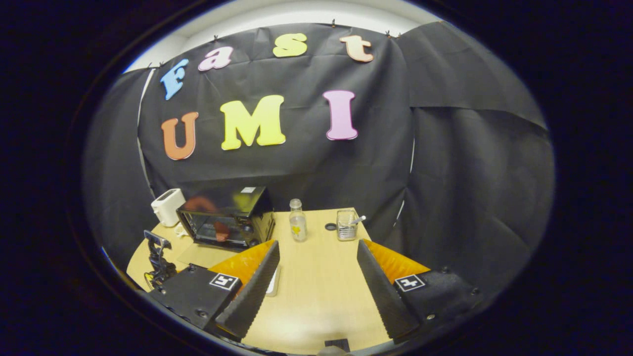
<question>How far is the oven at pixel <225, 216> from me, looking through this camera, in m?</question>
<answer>I'd say 0.418 m.</answer>
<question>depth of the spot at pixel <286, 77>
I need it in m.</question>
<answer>It's 0.627 m away.</answer>
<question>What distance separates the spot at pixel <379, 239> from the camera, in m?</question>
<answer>0.986 m or so.</answer>
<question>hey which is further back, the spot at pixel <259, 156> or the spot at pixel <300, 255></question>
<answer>The farther one is the spot at pixel <259, 156>.</answer>
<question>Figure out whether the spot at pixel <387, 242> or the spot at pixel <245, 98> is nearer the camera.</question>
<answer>Should be the spot at pixel <245, 98>.</answer>
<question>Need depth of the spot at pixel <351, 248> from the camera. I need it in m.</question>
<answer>The spot at pixel <351, 248> sits about 0.497 m away.</answer>
